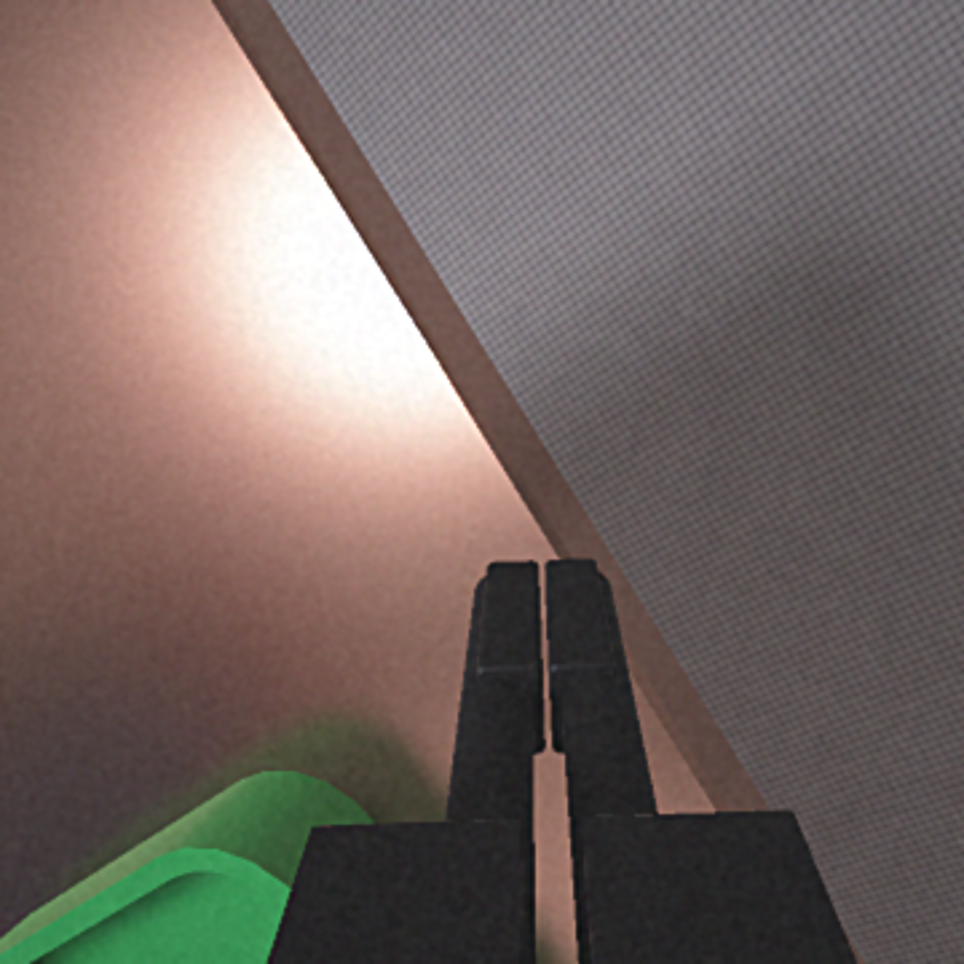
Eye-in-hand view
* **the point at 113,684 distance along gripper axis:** 64 millimetres
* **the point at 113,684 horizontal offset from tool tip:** Left 121 millimetres
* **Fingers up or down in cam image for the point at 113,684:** Down
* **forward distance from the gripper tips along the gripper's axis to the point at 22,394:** 82 millimetres
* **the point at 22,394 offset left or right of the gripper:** Left 138 millimetres
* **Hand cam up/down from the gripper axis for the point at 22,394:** Up
